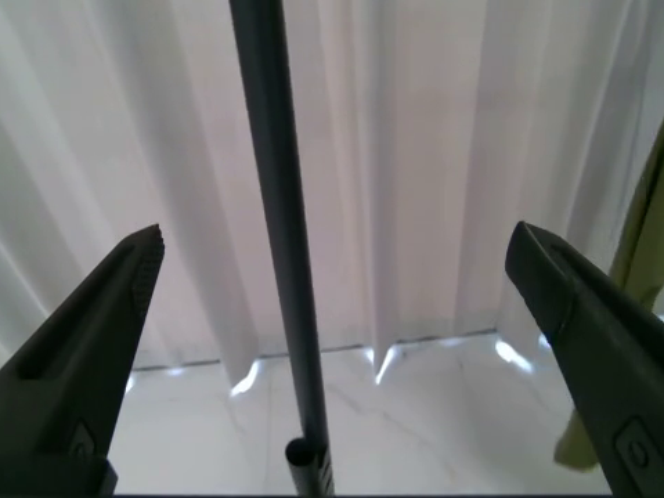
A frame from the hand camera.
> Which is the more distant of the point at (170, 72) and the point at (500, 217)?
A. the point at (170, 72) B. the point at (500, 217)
B
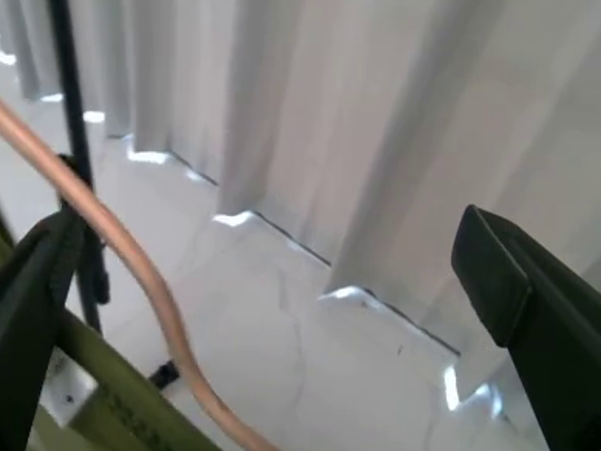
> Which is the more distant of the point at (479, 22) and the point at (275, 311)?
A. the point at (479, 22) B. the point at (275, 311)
B
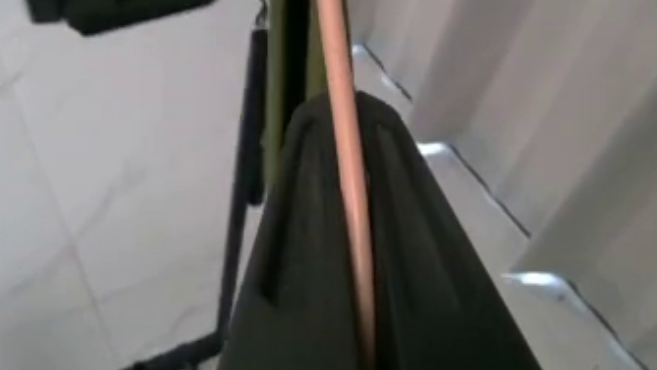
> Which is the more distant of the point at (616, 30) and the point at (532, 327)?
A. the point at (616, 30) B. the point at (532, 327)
B
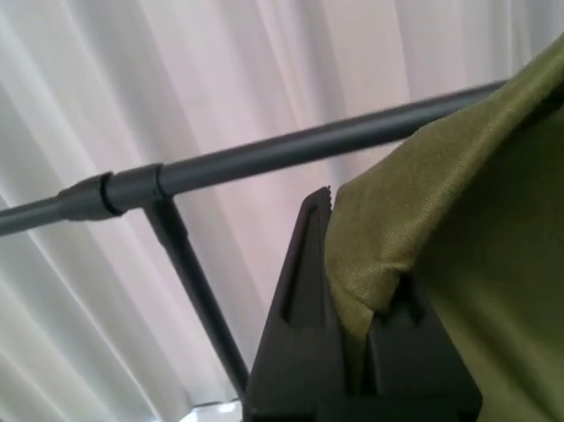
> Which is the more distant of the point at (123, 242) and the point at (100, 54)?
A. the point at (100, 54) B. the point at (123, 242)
B
